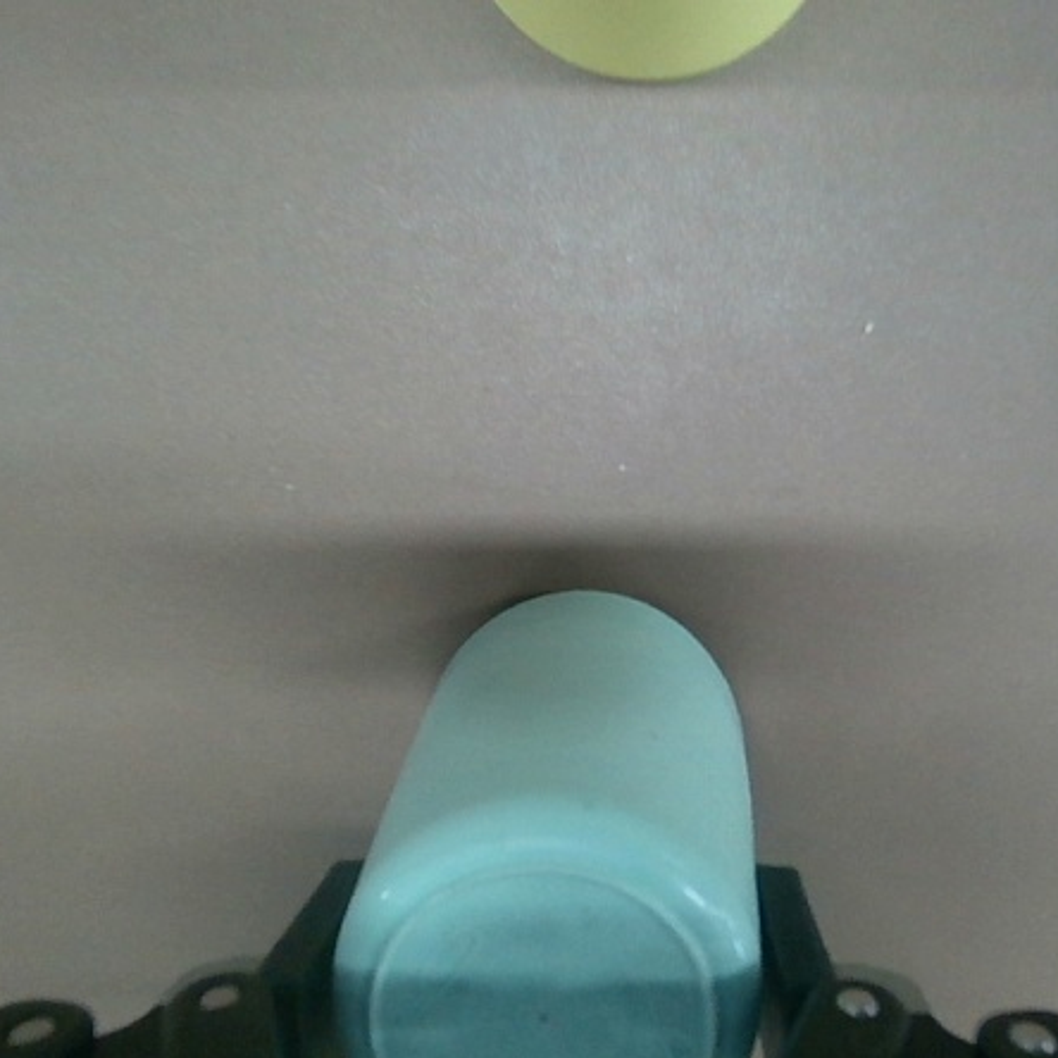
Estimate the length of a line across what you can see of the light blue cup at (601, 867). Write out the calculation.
Actual size ~ 5.2 cm
Opposite edges: (365, 867), (754, 867)
Size in pixels = 754 - 365 = 389 px
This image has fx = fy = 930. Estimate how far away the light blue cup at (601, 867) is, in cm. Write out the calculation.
Depth = focal length * actual size / size in pixels = 930 * 5.2 / 389 = 12.4 cm
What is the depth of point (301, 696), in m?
0.199
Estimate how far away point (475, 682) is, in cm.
16.6
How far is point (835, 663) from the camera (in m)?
0.197
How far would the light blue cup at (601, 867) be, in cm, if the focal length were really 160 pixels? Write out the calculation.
Depth = focal length * actual size / size in pixels = 160 * 5.2 / 389 = 2.1 cm
